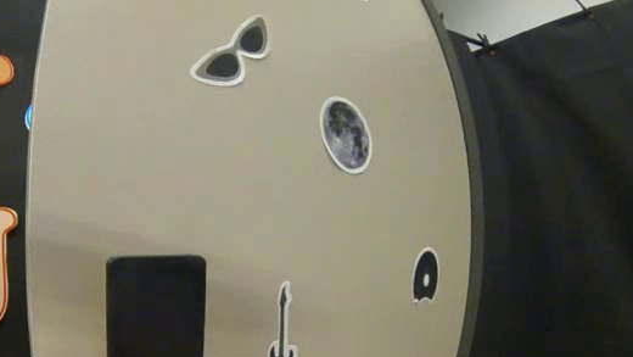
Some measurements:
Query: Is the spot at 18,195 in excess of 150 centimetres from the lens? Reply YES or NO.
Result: NO
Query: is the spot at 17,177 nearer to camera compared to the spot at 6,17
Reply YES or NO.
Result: YES
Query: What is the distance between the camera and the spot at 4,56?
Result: 68.8 centimetres
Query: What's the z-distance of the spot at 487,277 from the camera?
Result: 100.2 centimetres
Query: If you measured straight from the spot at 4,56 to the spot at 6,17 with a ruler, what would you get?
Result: 16.3 centimetres
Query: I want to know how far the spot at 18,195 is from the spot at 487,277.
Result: 115.0 centimetres
